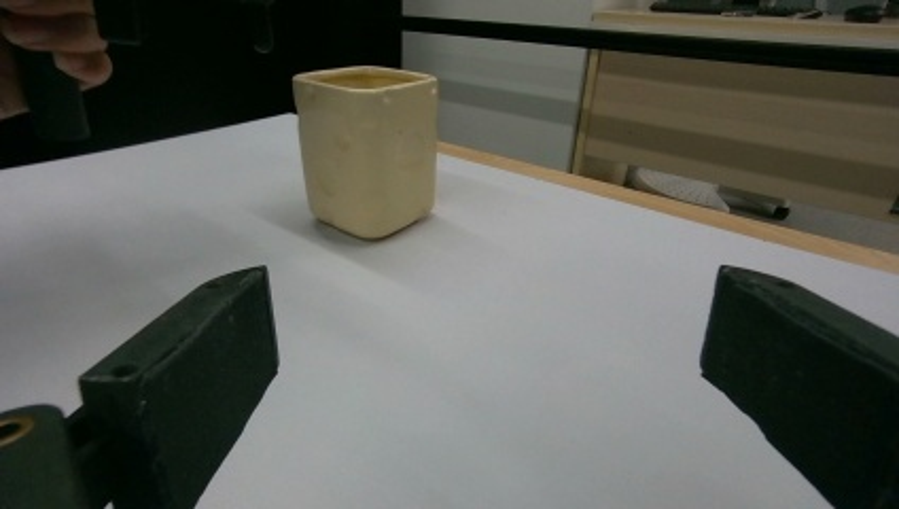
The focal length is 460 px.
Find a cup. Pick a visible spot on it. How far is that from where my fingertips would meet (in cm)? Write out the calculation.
Where the fingertips would meet: pixel (485, 281), depth ≈ 11.2 cm
Cup: pixel (365, 107), depth ≈ 28.6 cm
Forward = object depth − fingertip depth = 28.6 − 11.2 = 17.4 cm
Right of the fingertips ≈ -6.0 cm
Down from the fingertips ≈ -9.8 cm
Total distance = √(forward² + right² + down²) = √(17.4² + (-6.0)² + (-9.8)²) = 20.9 cm
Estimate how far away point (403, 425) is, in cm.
19.9
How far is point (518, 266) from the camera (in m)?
0.318
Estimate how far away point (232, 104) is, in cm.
121.0
